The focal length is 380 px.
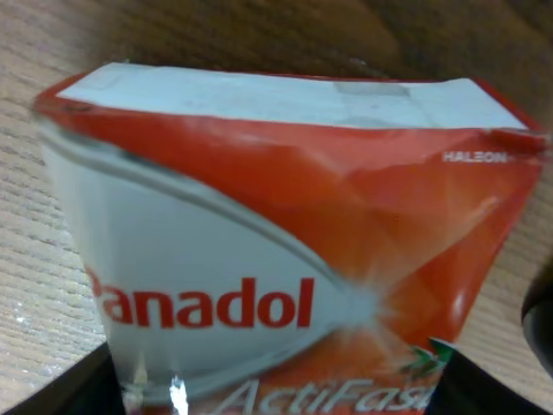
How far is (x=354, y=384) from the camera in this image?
6.7cm

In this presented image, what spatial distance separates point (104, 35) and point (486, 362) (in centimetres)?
14.7

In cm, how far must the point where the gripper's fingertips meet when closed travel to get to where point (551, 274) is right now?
8.7

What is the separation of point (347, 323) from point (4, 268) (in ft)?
0.30

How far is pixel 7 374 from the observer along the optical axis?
0.378ft

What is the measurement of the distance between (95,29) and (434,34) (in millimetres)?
70

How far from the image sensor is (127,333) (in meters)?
0.06

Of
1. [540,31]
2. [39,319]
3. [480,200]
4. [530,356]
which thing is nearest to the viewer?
[480,200]

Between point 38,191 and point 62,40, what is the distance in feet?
0.12

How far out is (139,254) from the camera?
0.06m

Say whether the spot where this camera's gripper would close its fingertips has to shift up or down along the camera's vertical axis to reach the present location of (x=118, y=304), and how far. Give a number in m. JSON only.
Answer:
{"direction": "up", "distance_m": 0.019}

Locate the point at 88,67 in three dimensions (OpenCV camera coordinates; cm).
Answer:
(-4.0, -3.0, 7.8)

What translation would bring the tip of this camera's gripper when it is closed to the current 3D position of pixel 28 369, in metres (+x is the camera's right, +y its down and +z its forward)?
(-0.074, 0.018, 0.020)

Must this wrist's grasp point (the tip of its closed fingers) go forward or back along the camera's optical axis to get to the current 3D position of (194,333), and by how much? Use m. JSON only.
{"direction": "back", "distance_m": 0.035}

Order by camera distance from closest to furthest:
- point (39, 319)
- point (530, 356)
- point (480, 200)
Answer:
point (480, 200)
point (39, 319)
point (530, 356)

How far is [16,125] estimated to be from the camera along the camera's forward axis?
0.269 ft

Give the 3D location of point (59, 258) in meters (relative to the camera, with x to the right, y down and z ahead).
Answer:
(-0.058, 0.014, 0.097)

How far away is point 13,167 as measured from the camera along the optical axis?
0.282 feet

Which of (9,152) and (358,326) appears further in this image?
(9,152)

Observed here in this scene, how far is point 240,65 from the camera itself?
7.8 cm

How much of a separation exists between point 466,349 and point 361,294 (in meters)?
0.09

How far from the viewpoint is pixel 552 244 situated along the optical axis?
106mm

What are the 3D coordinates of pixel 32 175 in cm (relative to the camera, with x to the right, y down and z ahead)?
(-5.8, -0.8, 8.7)

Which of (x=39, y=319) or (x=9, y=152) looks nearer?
(x=9, y=152)

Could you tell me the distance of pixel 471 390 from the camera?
0.205ft

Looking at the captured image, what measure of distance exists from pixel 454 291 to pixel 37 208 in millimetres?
94
